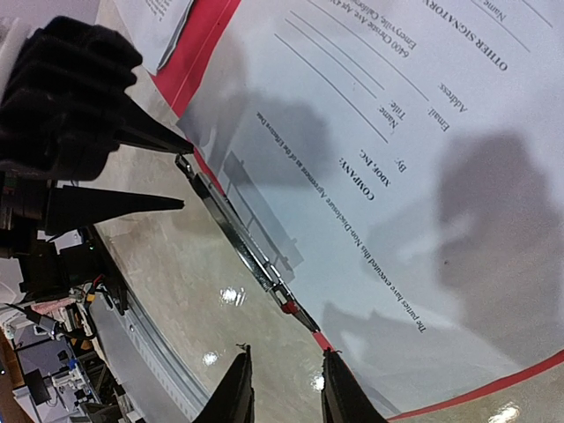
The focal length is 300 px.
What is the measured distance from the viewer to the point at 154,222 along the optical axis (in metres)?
0.26

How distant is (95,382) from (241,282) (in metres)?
3.27

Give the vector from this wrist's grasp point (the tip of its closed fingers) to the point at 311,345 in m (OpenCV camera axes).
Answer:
(0.015, 0.025, 0.069)

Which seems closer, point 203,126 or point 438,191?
point 438,191

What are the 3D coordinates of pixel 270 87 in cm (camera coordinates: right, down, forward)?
(-0.6, -5.8, 13.4)

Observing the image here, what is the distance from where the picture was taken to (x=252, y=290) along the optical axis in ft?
0.61

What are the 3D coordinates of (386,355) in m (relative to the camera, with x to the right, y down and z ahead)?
(0.048, 0.068, 0.125)

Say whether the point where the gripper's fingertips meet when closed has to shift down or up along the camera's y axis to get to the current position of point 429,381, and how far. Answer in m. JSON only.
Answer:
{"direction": "down", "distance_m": 0.026}

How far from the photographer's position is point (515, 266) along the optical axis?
3.30 inches

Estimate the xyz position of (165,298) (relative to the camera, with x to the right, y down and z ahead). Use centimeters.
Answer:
(-11.9, 8.8, 27.9)

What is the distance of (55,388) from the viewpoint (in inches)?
81.81

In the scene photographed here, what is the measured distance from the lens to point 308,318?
0.501 ft

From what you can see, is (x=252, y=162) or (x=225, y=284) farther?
(x=225, y=284)

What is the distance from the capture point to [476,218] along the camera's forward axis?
0.298ft

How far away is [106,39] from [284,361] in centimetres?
19.2

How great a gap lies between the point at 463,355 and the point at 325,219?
0.283 feet

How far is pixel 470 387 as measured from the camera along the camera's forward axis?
0.10 m

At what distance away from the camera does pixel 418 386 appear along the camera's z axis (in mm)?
116

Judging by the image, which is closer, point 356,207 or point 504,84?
point 504,84

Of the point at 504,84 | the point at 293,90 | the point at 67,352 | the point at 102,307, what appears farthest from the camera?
the point at 67,352

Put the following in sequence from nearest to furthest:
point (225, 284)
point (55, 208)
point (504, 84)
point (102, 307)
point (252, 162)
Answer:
point (504, 84), point (55, 208), point (252, 162), point (225, 284), point (102, 307)

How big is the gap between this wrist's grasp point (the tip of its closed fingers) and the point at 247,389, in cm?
1.7

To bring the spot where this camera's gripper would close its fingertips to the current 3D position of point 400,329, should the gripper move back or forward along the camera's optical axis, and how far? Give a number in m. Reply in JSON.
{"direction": "forward", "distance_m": 0.025}

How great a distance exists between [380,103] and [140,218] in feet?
0.85

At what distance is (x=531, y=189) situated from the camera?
7.6 cm

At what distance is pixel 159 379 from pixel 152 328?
4.14 inches

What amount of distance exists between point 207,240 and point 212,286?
37mm
